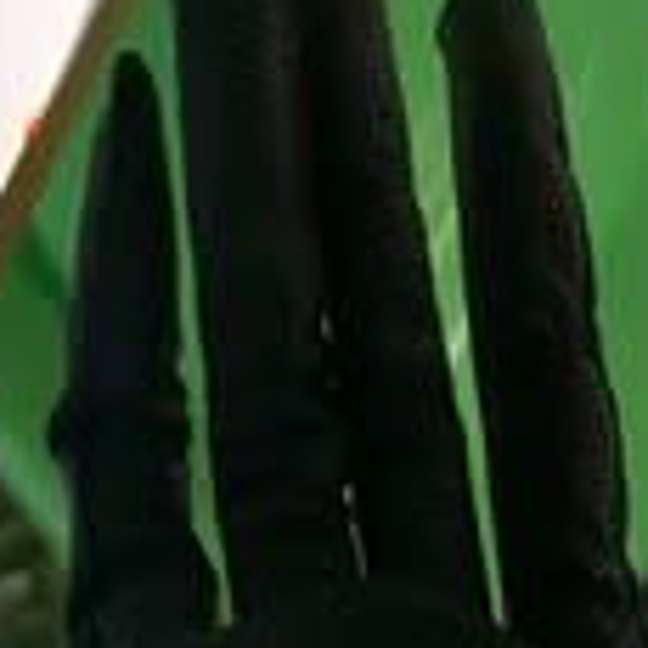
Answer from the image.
Q: Who's closer to the camera, point (53, 104) or point (600, 19)?
A: point (53, 104)
Q: If I'm looking through this camera, how far away is point (594, 177), in cm?
A: 122
Q: What's the distance to point (53, 126) from the camera position, in cm?
A: 40
Q: Give an estimate of the distance between point (53, 104) and point (600, 19). (Unit: cm)
A: 110
Q: Straight-line distance, point (594, 177) to point (53, 126), in cm?
A: 109
